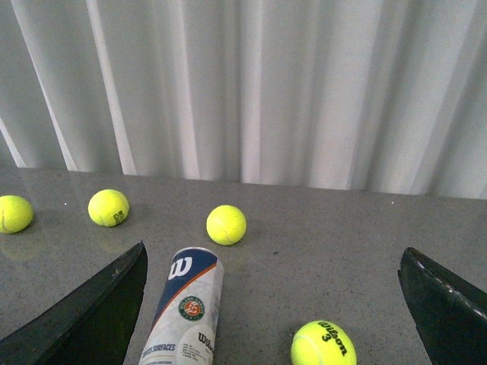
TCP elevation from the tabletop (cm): 28.7
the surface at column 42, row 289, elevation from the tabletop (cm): 0.0
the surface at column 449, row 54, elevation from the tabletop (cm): 30.0
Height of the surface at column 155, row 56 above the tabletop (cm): 28.2
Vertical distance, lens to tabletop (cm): 35.6
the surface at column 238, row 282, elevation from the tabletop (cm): 0.0
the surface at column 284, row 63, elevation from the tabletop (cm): 27.5
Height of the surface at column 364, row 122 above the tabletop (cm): 16.2
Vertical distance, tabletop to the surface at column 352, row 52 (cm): 30.0
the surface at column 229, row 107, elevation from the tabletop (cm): 17.7
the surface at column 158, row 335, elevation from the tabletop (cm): 6.4
